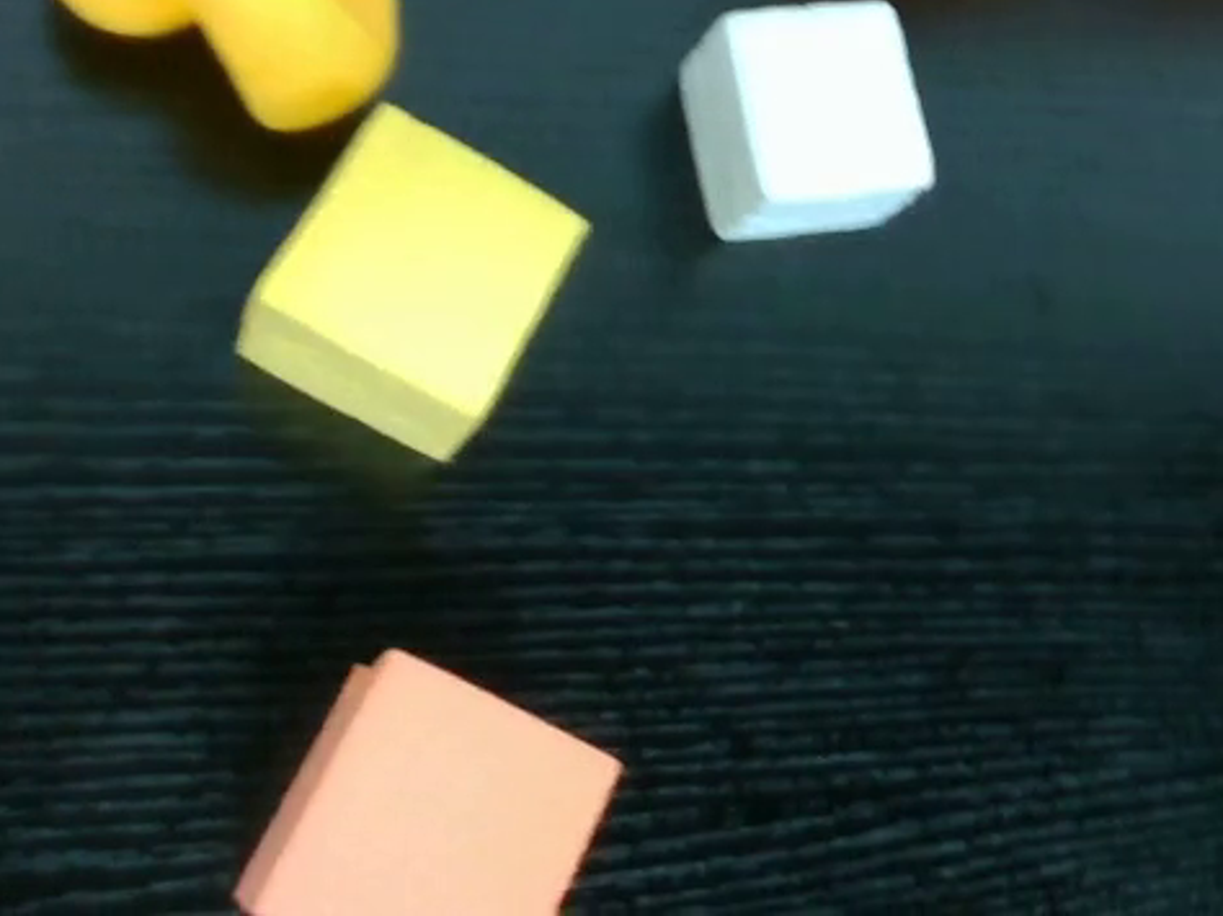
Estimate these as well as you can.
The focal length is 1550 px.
(1) How wide is the yellow cube at pixel (x=401, y=303), so I know how far to open the claw? Answer in cm. Just the number.
Solution: 3.6
